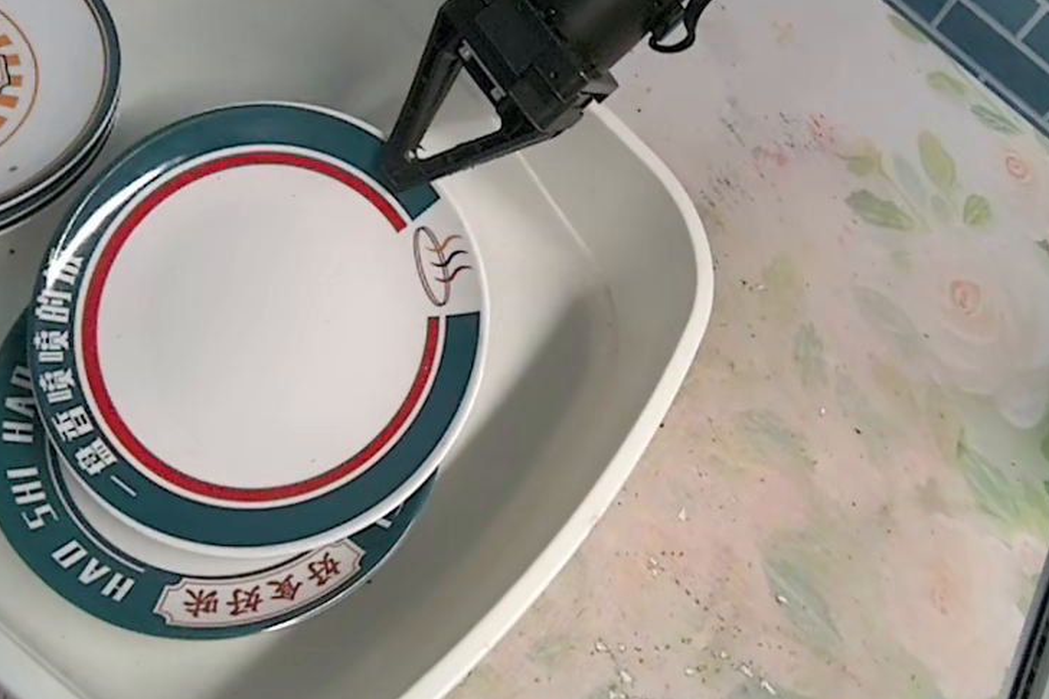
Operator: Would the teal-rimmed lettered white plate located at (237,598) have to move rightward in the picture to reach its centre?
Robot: Yes.
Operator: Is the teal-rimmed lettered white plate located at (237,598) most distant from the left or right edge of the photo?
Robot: Right.
